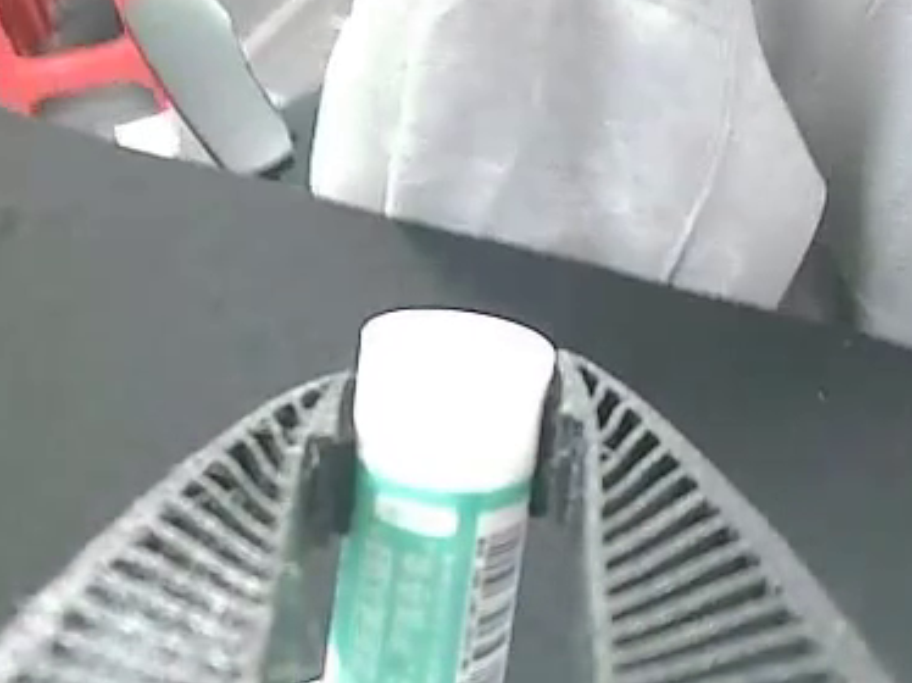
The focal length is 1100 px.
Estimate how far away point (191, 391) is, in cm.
52.5
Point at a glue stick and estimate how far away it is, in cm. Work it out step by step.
Position in the image: (452, 384)
Endpoints: (342, 555), (517, 573)
Size in pixels = √((517 − 342)² + (573 − 555)²) = 176 px
True size ≈ 2.1 cm
Depth = focal length × true size ÷ size in pixels = 1100 × 2.1 ÷ 176 = 13.1 cm
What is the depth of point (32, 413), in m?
0.529
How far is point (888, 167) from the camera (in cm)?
63.1
